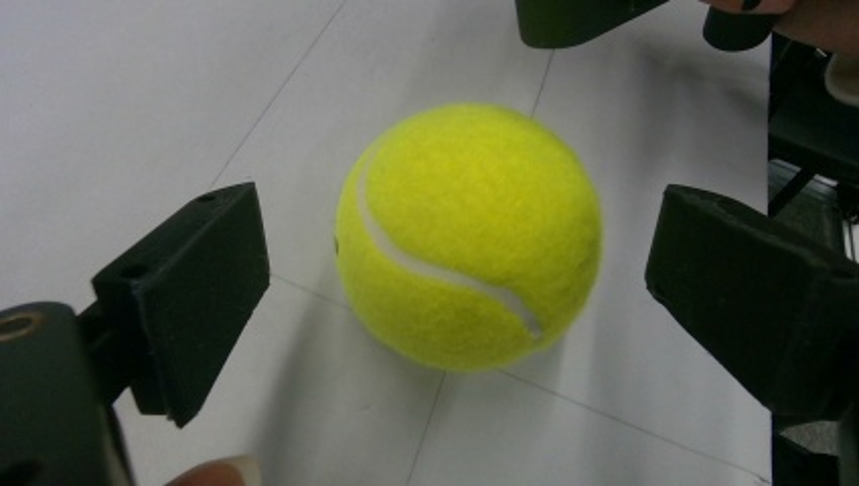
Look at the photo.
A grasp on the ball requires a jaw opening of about 6 centimetres.
